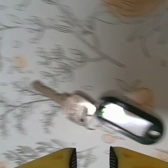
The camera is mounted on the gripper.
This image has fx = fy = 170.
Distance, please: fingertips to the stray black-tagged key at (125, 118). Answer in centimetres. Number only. 3.5
